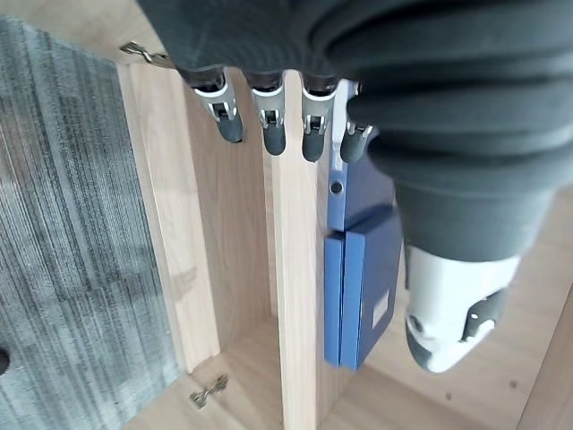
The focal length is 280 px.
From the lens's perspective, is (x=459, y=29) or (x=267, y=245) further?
(x=267, y=245)

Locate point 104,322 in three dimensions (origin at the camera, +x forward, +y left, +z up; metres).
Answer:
(0.659, 0.438, -0.215)

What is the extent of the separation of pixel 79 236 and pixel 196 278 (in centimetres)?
27.6

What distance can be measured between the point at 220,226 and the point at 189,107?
0.996ft

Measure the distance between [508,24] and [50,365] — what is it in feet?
2.74

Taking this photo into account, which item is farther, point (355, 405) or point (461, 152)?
point (355, 405)

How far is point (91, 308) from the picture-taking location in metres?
0.63

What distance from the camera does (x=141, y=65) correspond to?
558 millimetres

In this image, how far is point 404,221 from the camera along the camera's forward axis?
0.229 feet

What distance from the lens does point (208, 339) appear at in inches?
32.62

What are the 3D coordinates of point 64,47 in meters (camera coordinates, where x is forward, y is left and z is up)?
(0.504, 0.410, 0.331)

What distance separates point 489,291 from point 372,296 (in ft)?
1.68

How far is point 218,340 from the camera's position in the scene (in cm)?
86.1

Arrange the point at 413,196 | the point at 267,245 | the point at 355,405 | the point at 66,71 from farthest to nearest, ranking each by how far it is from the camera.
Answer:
1. the point at 267,245
2. the point at 355,405
3. the point at 66,71
4. the point at 413,196

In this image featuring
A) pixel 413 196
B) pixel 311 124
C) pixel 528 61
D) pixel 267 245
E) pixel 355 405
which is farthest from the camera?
pixel 267 245

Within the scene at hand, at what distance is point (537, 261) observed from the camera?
507 mm

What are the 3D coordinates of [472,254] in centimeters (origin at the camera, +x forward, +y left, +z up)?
(6.0, -3.9, -0.5)

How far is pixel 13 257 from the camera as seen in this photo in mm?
515

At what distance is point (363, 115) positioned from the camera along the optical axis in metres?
0.06

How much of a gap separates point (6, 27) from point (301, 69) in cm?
64.9

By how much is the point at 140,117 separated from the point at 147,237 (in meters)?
0.28

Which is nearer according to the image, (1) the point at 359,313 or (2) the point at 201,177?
(1) the point at 359,313

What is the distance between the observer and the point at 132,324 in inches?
27.93
